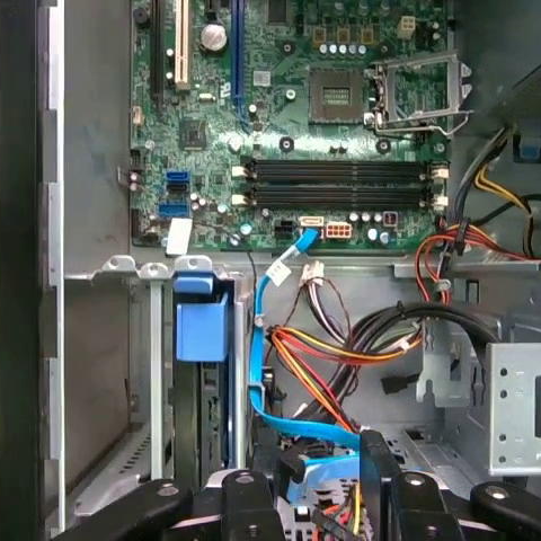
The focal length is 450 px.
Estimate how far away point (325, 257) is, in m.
0.351
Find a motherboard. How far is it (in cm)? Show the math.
Pixel: (287, 117)
Endpoints: (132, 122), (450, 128)
Size in the image = √((450 − 132)² + (128 − 122)²) = 318 px
Real size ≈ 24.1 cm
Depth = focal length × real size ÷ size in the image = 450 × 24.1 ÷ 318 = 34.1 cm
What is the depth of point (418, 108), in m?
0.339
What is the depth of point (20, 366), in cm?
18.6
